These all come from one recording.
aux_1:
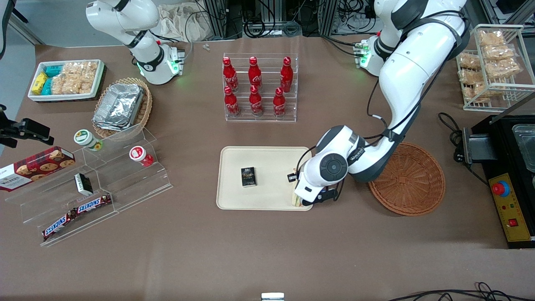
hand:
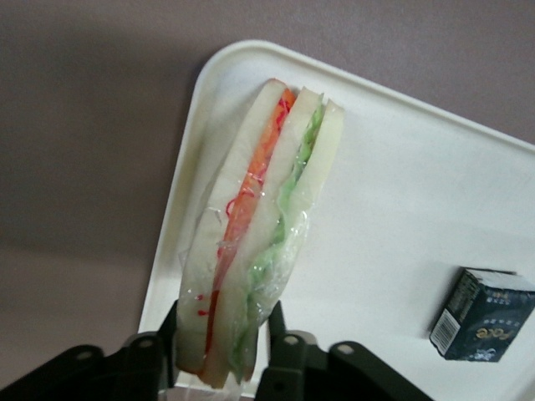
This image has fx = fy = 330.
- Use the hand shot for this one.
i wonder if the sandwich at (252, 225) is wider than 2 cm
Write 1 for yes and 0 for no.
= 1
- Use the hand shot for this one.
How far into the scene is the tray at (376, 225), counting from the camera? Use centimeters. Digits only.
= 23.2
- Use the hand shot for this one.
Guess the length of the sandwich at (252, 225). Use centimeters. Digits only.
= 13.5
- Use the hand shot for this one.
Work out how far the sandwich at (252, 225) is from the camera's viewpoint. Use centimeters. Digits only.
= 12.9
